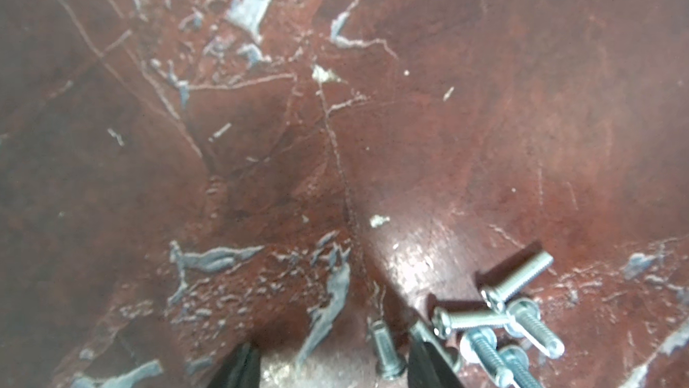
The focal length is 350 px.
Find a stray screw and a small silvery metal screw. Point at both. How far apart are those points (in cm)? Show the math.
Stray screw: at (497, 293), depth ≈ 9.9 cm
Small silvery metal screw: at (476, 345), depth ≈ 10.3 cm
Offset in the image plane ≈ 1.6 cm
Depth offset = 10.3 - 9.9 = 0.4 cm
Total distance = √(offset in the image plane² + depth offset²) = √(1.6² + 0.4²) = 1.6 cm
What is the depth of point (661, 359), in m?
0.116
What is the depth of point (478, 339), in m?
0.103
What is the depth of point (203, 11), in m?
0.083
